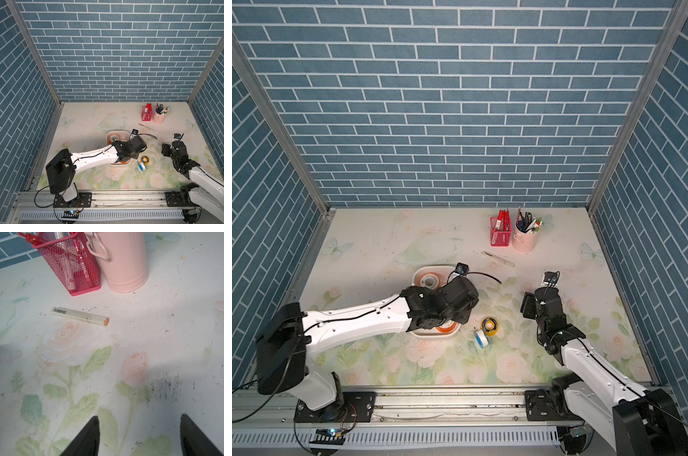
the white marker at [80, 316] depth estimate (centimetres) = 25.9
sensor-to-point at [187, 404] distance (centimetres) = 13.7
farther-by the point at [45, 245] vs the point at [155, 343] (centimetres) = 3.9
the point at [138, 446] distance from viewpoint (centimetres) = 13.8
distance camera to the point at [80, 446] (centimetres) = 6.9
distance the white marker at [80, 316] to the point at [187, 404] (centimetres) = 22.6
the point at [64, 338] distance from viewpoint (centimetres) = 25.6
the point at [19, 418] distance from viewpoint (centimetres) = 21.1
